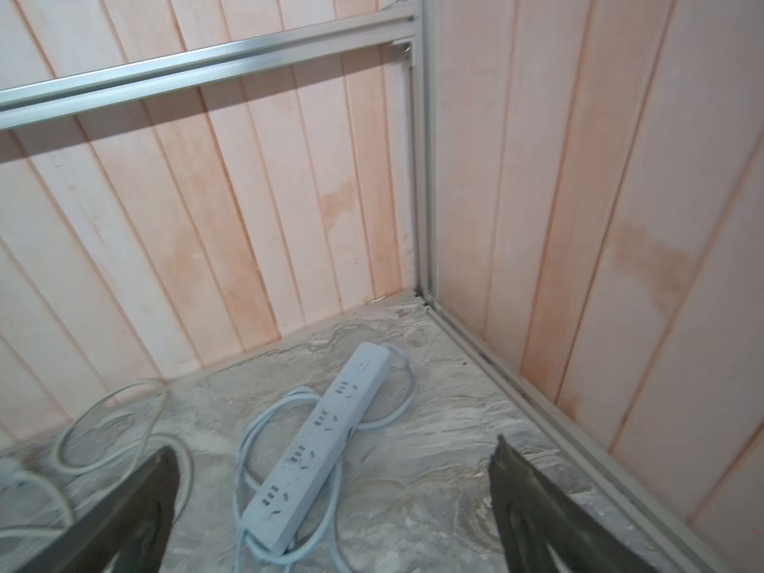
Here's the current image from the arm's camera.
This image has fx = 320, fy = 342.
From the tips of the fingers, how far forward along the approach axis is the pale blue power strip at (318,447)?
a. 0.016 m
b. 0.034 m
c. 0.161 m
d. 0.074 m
c. 0.161 m
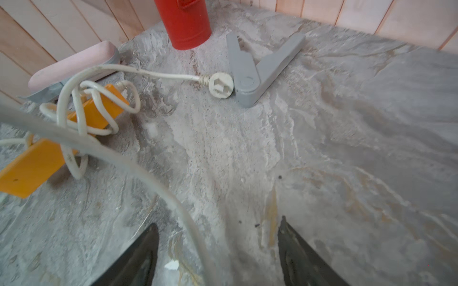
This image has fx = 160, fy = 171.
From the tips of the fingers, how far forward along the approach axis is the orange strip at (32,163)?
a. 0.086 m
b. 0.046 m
a. 0.086 m
